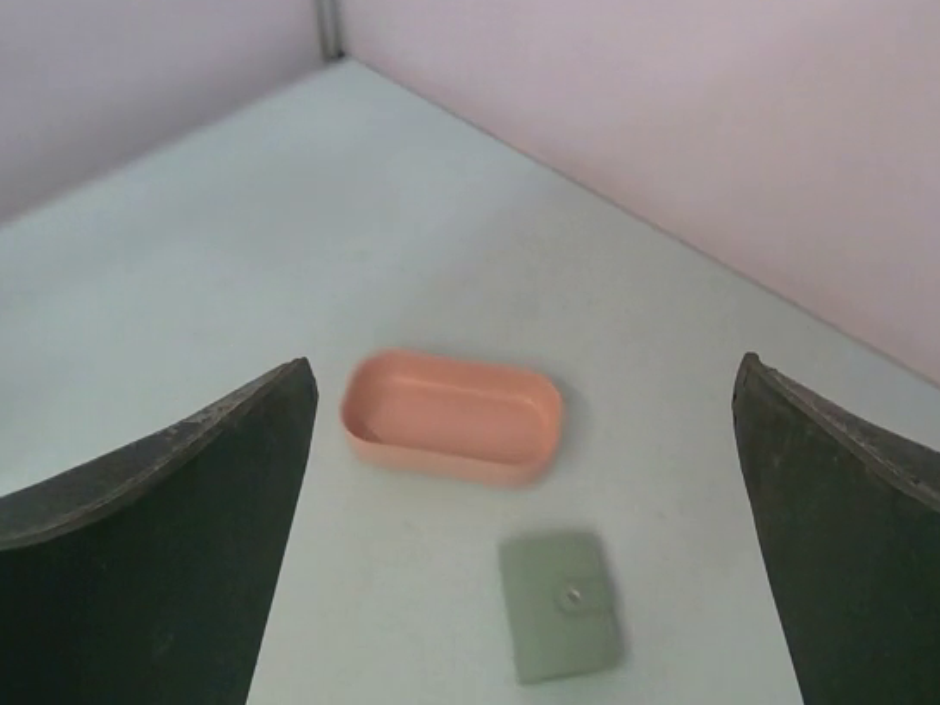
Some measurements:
how long the pink tray is? [cm] Digits only.
19.5

What is the distance between the camera and the pink tray? [cm] Digits only.
67.9

